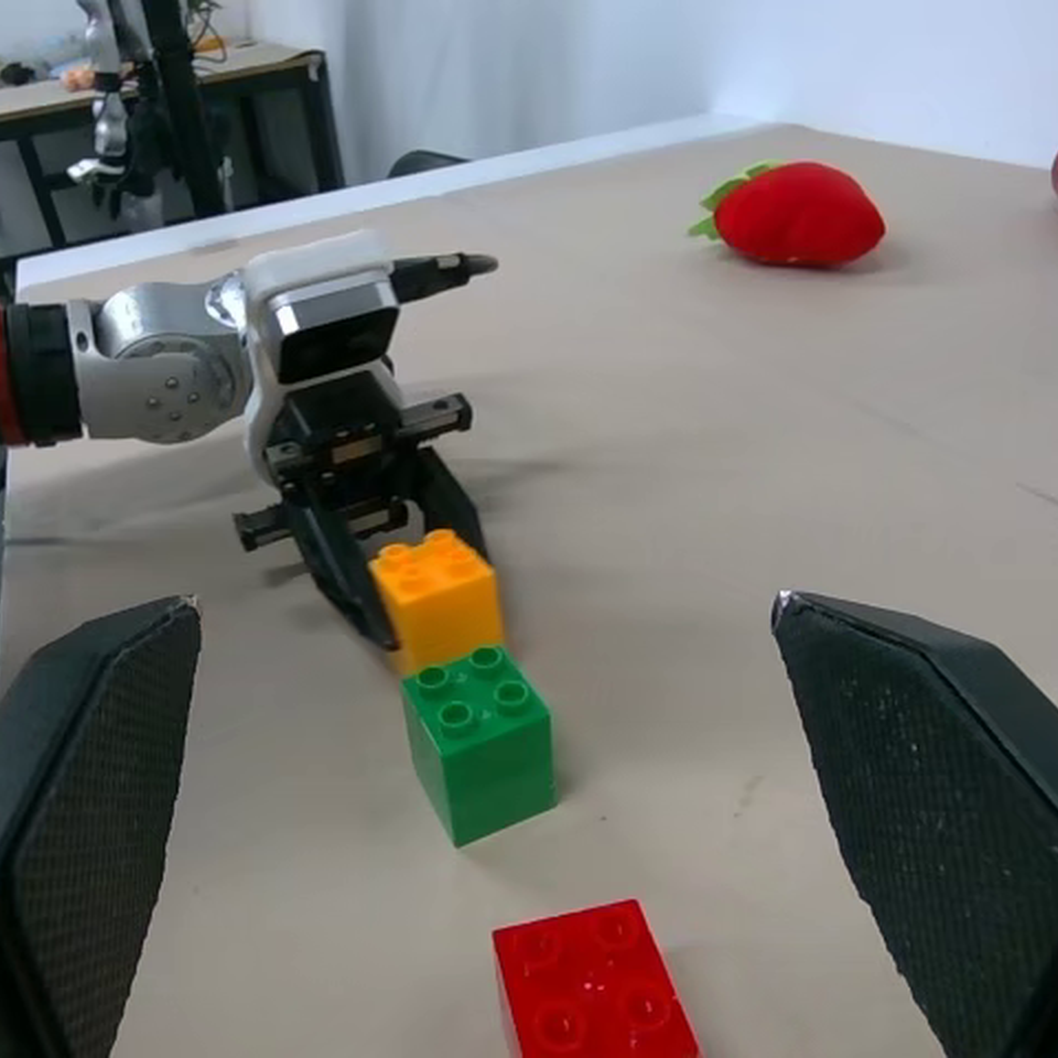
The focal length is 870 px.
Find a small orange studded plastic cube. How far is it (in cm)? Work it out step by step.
Pixel: (439, 589)
Edge pixels: (388, 611), (495, 583)
Apparent size = √((495 - 388)² + (611 - 583)²) = 111 px
Physical size ≈ 3.4 cm
Distance from the camera = focal length · physical size / apparent size = 870 · 3.4 / 111 = 26.6 cm
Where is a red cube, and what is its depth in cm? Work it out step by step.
Pixel: (585, 981)
Edge pixels: (505, 1013), (668, 977)
Apparent size = √((668 - 505)² + (1013 - 977)²) = 167 px
Physical size ≈ 3.1 cm
Distance from the camera = focal length · physical size / apparent size = 870 · 3.1 / 167 = 16.1 cm
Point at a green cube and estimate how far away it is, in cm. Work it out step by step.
Pixel: (477, 721)
Edge pixels: (449, 663), (517, 821)
Apparent size = √((517 - 449)² + (821 - 663)²) = 172 px
Physical size ≈ 4.5 cm
Distance from the camera = focal length · physical size / apparent size = 870 · 4.5 / 172 = 22.8 cm
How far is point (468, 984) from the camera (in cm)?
19.7
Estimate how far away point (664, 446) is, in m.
0.378
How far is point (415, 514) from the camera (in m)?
0.355
